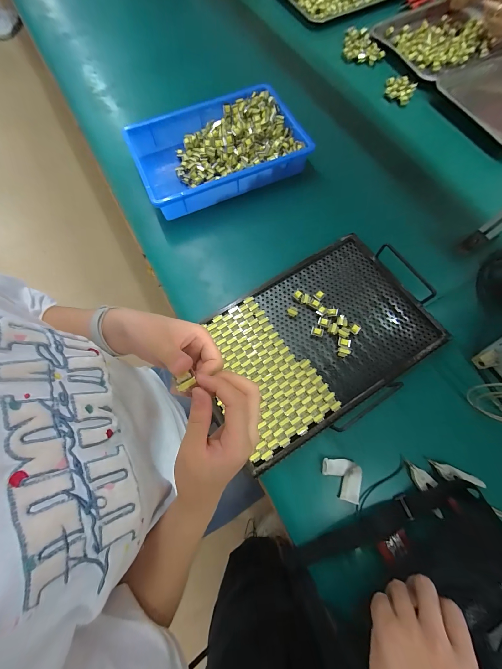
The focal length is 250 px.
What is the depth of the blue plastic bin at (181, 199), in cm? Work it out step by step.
Edge pixels: (139, 177), (295, 119)
Actual size ≈ 38.9 cm
Apparent size = √((295 - 139)² + (177 - 119)²) = 166 px
Depth = focal length × actual size / apparent size = 250 × 38.9 / 166 = 58.6 cm
